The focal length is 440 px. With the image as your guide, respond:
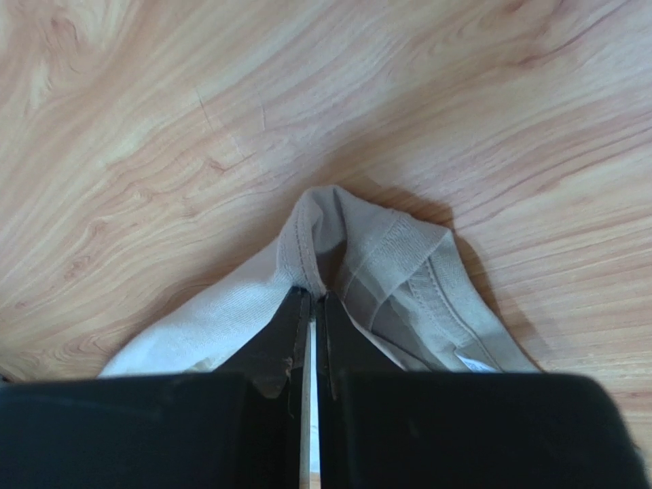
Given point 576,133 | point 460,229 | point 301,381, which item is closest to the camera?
point 301,381

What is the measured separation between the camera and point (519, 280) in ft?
0.57

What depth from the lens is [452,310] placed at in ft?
0.62

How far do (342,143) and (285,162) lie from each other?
0.089 feet

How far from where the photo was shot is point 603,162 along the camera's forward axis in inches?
5.21

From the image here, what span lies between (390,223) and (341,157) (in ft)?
0.10

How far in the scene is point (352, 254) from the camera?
0.18 meters

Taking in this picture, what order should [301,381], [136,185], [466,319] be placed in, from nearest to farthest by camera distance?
1. [301,381]
2. [466,319]
3. [136,185]

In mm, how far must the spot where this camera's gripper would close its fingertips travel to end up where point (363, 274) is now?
35

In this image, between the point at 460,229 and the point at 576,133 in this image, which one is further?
the point at 460,229

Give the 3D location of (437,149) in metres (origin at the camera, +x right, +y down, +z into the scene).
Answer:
(0.038, -0.032, 0.148)

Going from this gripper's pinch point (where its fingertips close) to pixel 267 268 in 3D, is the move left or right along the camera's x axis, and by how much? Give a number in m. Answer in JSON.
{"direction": "left", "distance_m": 0.021}

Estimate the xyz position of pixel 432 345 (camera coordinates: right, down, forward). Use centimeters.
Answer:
(4.9, 4.6, 20.3)

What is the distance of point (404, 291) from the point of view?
18.6 centimetres

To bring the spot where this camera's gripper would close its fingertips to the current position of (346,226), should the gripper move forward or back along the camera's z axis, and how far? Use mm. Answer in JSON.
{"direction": "forward", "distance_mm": 24}

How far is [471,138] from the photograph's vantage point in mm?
141

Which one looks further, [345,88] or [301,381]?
[345,88]

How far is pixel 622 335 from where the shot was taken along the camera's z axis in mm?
176

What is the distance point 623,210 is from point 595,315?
0.05 meters

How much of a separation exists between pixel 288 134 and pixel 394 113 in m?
0.04

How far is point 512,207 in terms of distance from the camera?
15.3cm

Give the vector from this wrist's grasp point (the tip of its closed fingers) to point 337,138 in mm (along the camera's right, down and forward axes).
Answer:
(8, -55, 9)

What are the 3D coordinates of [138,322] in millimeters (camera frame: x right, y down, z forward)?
(-143, 59, 328)

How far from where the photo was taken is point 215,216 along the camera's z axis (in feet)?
0.69

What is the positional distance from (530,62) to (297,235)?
8.8 centimetres

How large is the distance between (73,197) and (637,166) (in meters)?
0.26

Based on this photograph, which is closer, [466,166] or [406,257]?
[466,166]
